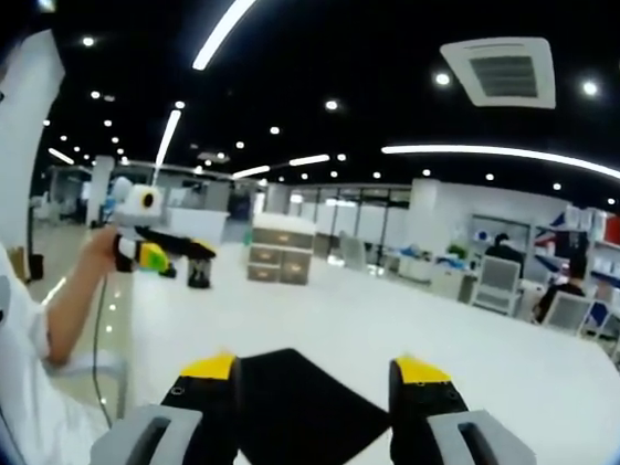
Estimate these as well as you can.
Of the surface at (508, 328) and the surface at (332, 337), which sits deeper in the scene? Use a full sentence. Between the surface at (508, 328) and the surface at (332, 337), the more distant from the lens is the surface at (508, 328).
Estimate the distance that separates the surface at (140, 370) and the surface at (432, 208). Report lengths in millimeters. Use a full sentence. The vector from the surface at (140, 370) to the surface at (432, 208) has a length of 5705 millimeters.
Tell me how far into the scene the surface at (274, 282) sits, measured from the camera. Report lengths in millimeters. Use a full sentence. As far as I can tell, the surface at (274, 282) is 848 millimeters from the camera.
Need to know if the surface at (368, 331) is further from the camera than the surface at (432, 208). No.
Depth reading at the surface at (511, 203), in millimeters? Use a full sentence. The surface at (511, 203) sits 3610 millimeters from the camera.
